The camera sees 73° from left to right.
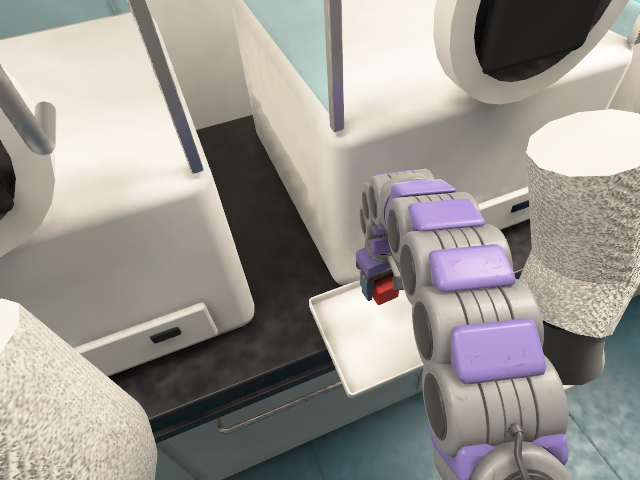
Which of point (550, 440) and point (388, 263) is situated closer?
point (550, 440)

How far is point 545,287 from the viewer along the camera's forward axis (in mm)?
767

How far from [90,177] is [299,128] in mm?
404

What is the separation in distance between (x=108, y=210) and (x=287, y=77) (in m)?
0.441

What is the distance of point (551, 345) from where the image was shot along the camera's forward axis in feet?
2.595

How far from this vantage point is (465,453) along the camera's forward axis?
0.355m

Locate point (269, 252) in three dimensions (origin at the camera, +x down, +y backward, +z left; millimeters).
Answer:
(34, -1177, 138)

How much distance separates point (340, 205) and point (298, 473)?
125.7 centimetres

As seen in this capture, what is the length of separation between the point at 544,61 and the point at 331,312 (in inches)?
26.10

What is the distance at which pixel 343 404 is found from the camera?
60.40 inches

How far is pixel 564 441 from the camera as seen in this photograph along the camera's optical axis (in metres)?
0.361

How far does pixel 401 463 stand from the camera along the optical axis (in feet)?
5.419

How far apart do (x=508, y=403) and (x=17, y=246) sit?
2.206 feet

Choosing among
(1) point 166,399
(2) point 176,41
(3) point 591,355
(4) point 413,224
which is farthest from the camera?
(2) point 176,41

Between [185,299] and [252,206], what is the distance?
496 mm

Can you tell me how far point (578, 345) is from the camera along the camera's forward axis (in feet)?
2.527

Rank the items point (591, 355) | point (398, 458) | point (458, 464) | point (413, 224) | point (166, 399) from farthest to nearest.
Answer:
1. point (398, 458)
2. point (166, 399)
3. point (591, 355)
4. point (413, 224)
5. point (458, 464)

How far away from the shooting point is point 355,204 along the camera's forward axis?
2.791 feet

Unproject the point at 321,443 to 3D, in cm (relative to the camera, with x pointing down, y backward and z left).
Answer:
(80.9, -171.6, -0.6)

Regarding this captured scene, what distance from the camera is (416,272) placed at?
425 mm

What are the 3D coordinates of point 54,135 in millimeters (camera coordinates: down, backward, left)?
(-105, -435, 268)

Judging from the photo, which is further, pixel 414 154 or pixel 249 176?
pixel 249 176
